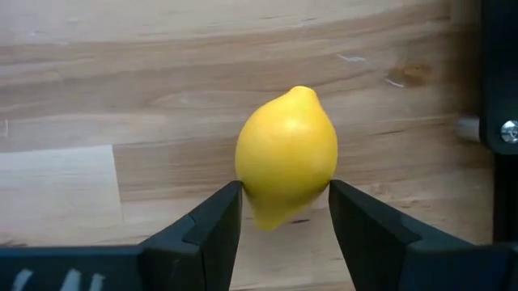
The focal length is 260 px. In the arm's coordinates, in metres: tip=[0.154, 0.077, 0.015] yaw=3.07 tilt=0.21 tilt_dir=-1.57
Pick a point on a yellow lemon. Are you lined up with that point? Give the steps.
Yellow lemon: pixel (285, 153)
Where the gripper would land: (288, 191)
Error right in the image ≈ -0.002 m
Error up in the image ≈ 0.017 m
Image right, in the arm's axes = (cos(yaw), sin(yaw)) = (cos(3.07), sin(3.07)) = (-0.997, 0.072)
Image up, in the arm's axes = (-sin(yaw), cos(yaw)) = (-0.072, -0.997)
Move = error right · image right + error up · image up = -0.002 · (-0.997, 0.072) + 0.017 · (-0.072, -0.997) = (0.001, -0.017) m
New position = tip + move = (0.154, 0.077) + (0.001, -0.017) = (0.155, 0.060) m
Length of the move = √(0.001² + (-0.017)²) = 0.017 m
Lined up (within 0.02 m)? 0.017 < 0.02, so yes
